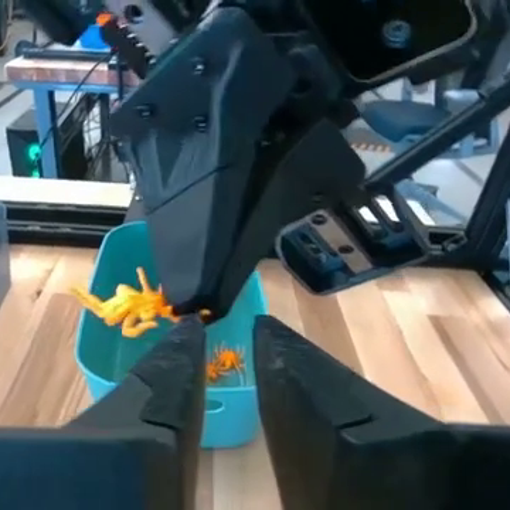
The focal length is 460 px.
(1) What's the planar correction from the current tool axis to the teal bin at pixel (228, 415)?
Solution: You'd move 1.2 cm right and 14.0 cm down.
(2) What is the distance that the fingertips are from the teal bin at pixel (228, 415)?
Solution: Looks like 20.3 cm.
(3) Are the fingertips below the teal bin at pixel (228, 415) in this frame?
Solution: No.
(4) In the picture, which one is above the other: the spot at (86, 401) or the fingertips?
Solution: In the picture, the fingertips are above the spot at (86, 401).
